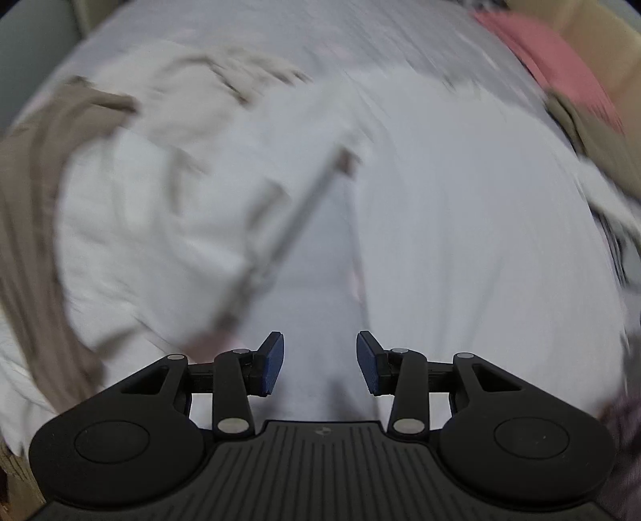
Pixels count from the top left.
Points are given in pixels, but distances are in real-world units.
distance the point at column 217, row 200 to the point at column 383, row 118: 0.26 metres
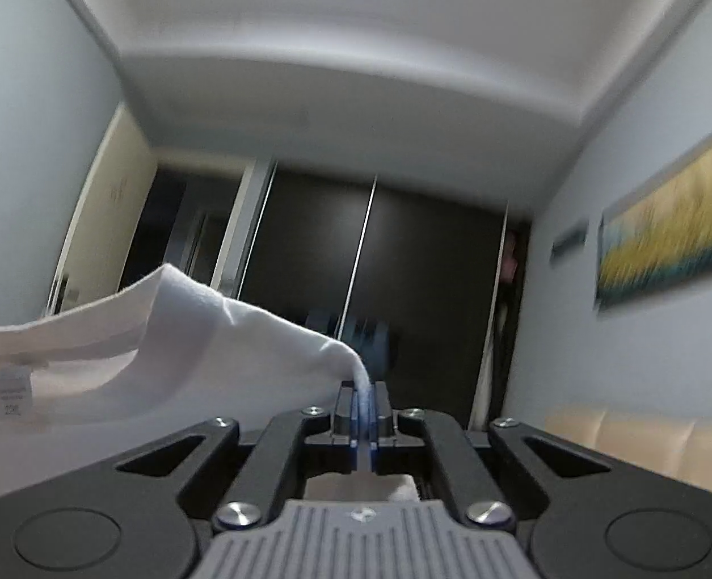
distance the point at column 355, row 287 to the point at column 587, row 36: 1.95 metres
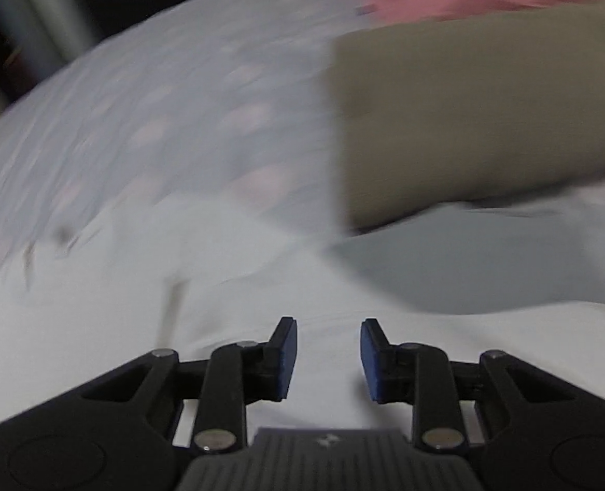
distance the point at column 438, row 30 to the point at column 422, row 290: 0.29 metres
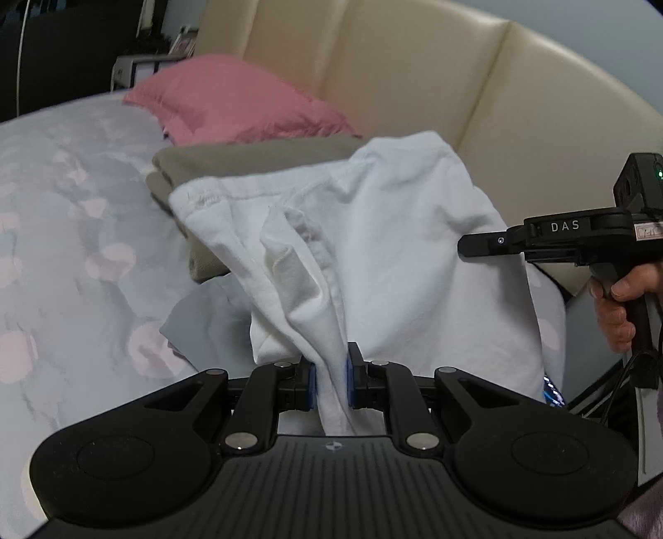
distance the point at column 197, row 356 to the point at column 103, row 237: 0.21 metres
